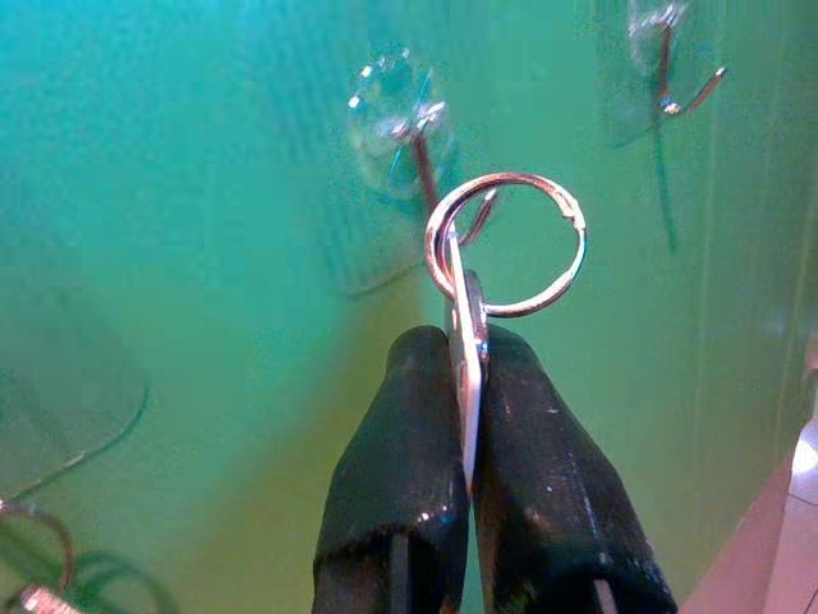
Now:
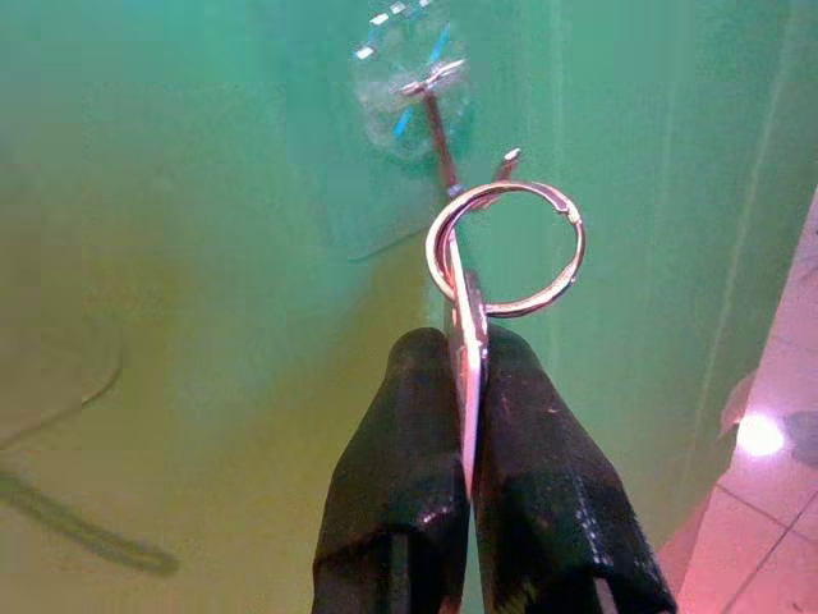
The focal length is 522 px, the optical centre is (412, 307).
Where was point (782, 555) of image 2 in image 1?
out of view
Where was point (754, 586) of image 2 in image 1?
out of view
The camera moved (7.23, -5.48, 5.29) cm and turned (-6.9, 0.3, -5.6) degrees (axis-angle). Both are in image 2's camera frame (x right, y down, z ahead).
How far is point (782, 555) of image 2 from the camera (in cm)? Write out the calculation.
Match in image 1: out of view, so can't triangulate
Estimated depth ≈ 91.2 cm
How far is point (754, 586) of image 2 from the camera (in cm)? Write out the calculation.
Match in image 1: out of view, so can't triangulate
Estimated depth ≈ 88.4 cm
